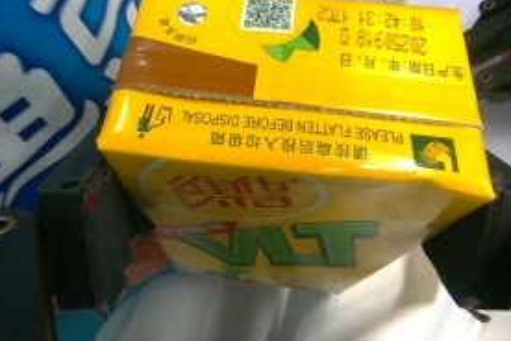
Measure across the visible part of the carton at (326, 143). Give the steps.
Actual span ≈ 6.7 cm
Edges: (104, 122), (485, 158)
Span in pixels = sqrt((485 - 104)^2 + (158 - 122)^2) = 383 px
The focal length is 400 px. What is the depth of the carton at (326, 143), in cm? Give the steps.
Depth = focal length * actual span / span in pixels = 400 * 6.7 / 383 = 7.0 cm
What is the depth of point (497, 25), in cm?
20.4
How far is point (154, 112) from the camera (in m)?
0.073
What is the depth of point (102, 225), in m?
0.075
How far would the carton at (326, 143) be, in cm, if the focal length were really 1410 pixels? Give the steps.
Depth = focal length * actual span / span in pixels = 1410 * 6.7 / 383 = 24.7 cm
